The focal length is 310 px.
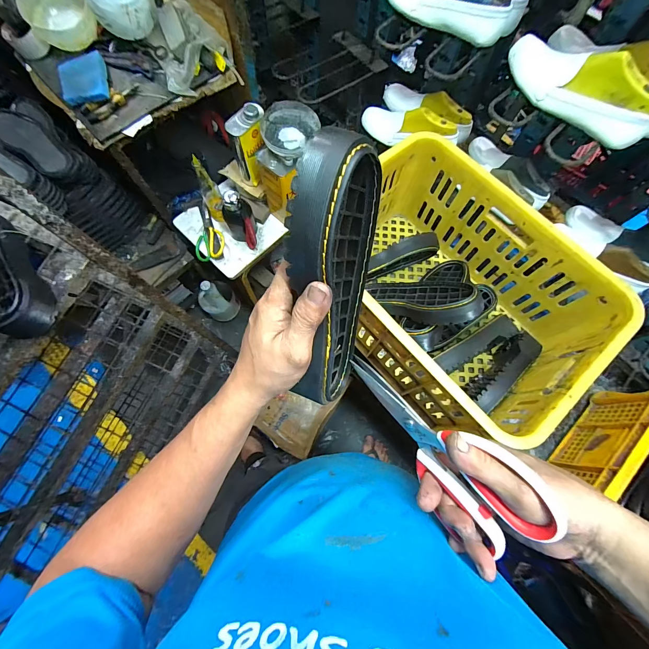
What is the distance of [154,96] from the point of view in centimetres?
77.7

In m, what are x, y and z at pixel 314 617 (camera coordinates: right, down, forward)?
(-0.007, 0.188, 0.196)

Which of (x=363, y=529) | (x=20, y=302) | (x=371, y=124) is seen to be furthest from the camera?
(x=371, y=124)

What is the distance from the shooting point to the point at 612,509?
235 mm

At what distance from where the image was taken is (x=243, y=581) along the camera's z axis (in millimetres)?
229

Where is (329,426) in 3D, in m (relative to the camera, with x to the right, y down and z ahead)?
(0.024, 0.438, 1.317)

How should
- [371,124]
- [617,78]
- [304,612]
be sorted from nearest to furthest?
[304,612]
[617,78]
[371,124]

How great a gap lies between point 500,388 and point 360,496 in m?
0.38

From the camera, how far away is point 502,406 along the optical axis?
1.829 feet

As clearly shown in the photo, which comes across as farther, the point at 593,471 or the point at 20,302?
the point at 593,471

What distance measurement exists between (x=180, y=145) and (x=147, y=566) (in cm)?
118.2

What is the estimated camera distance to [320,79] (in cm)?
117.6

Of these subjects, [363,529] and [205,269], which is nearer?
[363,529]

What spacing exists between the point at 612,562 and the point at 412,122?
0.91 meters

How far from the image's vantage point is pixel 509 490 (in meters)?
0.24

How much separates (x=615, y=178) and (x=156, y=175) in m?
1.73

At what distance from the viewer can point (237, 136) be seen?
2.588 feet

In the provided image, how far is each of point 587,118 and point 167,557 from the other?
870 millimetres

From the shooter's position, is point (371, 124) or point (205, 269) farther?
point (205, 269)

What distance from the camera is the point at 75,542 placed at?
0.928 ft

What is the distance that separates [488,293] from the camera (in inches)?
27.45

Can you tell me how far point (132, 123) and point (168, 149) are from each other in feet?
1.07

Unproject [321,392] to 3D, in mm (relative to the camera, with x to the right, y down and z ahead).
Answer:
(-3, 68, 307)
